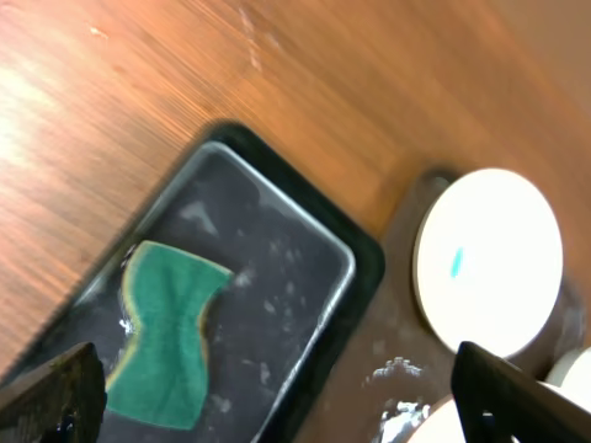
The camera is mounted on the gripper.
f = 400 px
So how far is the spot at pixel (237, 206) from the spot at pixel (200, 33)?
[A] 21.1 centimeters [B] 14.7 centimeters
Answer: B
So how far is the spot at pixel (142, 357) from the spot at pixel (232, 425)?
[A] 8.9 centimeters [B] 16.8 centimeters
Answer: A
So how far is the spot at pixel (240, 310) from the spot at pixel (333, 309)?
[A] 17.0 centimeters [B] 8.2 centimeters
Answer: B
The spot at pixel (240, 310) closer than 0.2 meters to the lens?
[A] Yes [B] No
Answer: B
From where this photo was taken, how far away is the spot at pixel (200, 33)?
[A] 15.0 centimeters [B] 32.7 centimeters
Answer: B
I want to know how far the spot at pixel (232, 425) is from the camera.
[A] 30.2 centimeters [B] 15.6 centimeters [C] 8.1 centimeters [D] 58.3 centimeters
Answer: A
